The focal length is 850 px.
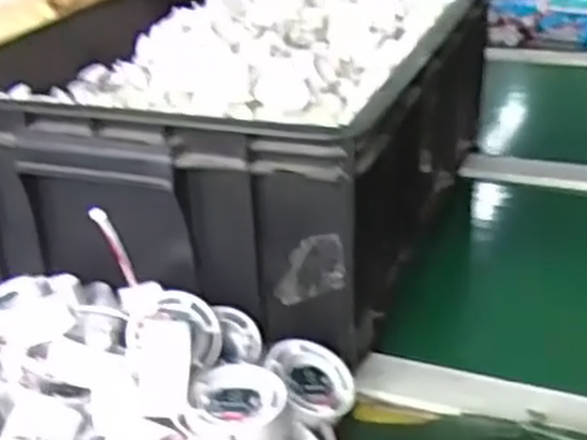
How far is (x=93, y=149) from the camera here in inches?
20.90

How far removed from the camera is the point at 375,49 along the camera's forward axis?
735mm

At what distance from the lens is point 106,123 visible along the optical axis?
0.525m

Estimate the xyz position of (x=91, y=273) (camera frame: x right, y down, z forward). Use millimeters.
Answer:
(-143, 38, 592)

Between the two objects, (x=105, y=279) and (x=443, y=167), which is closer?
(x=105, y=279)

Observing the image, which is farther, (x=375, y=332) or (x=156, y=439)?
(x=375, y=332)

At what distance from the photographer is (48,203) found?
1.888 feet

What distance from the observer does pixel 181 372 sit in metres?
0.459

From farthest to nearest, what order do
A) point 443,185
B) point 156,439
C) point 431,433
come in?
point 443,185, point 431,433, point 156,439

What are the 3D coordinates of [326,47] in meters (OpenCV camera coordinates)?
(0.029, -0.151, 0.750)

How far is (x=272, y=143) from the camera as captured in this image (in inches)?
19.20

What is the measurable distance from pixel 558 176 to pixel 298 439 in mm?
448

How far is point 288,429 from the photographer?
47.4cm

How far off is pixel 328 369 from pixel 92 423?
0.471ft

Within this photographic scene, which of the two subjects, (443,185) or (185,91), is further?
(443,185)

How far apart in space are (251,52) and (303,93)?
0.066m

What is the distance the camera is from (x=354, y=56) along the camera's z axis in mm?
742

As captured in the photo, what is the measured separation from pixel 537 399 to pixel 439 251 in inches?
11.31

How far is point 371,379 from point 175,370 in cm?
14.2

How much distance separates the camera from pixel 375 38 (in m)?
0.746

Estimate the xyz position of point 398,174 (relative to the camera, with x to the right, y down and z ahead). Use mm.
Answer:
(75, -32, 610)

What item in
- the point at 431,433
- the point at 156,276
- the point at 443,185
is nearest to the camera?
the point at 431,433

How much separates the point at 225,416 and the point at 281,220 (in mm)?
147
